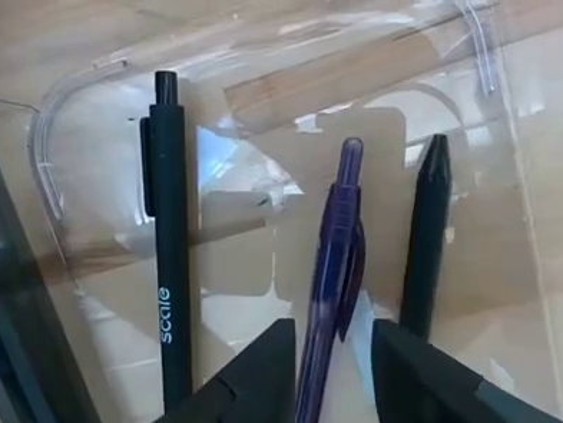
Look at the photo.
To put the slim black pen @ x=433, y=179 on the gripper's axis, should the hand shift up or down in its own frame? Up.
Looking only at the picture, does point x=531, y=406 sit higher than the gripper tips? No.
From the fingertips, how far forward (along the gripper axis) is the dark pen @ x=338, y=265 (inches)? 1.3 in.
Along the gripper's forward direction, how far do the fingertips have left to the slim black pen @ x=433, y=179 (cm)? 4.1 cm.
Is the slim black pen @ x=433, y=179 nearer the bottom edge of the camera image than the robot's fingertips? No.
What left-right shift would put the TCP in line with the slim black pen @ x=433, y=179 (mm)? 30 mm right.
